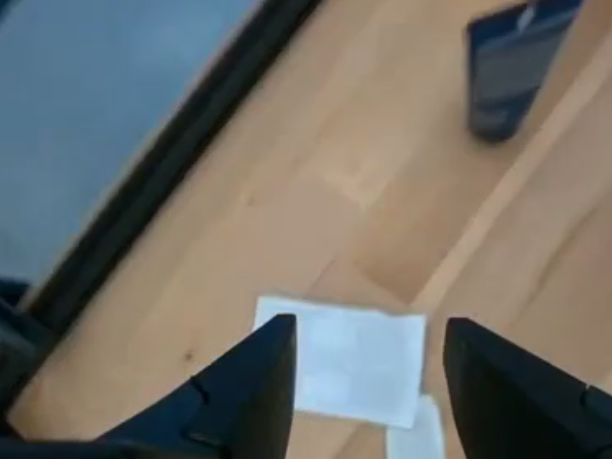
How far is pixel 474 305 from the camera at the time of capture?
265 millimetres

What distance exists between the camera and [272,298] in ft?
0.939

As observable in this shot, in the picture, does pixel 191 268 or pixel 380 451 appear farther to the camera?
pixel 191 268

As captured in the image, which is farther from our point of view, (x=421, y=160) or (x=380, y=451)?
(x=421, y=160)

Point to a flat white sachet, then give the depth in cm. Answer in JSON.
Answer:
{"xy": [356, 362], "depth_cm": 26.8}

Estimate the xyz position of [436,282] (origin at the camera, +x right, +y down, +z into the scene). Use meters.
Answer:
(0.067, 0.027, 0.271)

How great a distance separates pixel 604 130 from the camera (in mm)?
270

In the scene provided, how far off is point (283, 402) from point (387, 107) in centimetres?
23.7

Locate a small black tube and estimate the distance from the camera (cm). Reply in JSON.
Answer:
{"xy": [519, 64], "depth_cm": 21.5}

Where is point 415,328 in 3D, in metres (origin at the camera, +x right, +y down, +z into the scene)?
(0.055, 0.050, 0.266)

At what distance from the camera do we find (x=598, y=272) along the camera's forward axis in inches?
10.08

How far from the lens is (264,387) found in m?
0.073

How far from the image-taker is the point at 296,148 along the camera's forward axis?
0.303 meters

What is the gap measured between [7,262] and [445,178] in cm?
131.3

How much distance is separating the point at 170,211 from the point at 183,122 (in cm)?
5.1

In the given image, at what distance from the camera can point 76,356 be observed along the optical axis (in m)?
0.303

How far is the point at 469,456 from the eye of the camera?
9.0cm
